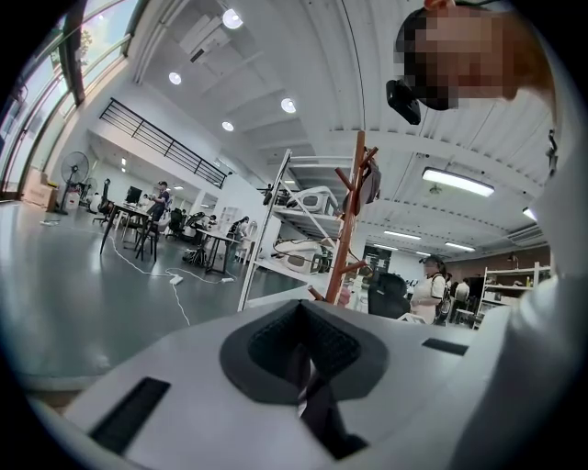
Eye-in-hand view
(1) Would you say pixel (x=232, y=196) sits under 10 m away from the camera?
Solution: yes
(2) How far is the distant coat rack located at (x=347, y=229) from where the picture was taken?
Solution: The distant coat rack located at (x=347, y=229) sits about 0.43 m away.
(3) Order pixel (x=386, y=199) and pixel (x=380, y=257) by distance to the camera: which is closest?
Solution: Should be pixel (x=386, y=199).
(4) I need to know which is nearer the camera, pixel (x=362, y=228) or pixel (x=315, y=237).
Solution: That's pixel (x=315, y=237).
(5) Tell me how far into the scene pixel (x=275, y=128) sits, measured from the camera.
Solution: Pixel (x=275, y=128) sits about 4.16 m away.
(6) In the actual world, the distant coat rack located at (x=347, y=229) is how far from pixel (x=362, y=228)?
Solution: It's about 4.65 m.
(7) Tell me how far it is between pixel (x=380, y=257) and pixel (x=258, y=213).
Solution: Best guess: 4.96 m.
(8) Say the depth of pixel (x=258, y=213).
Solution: That's 5.05 m.
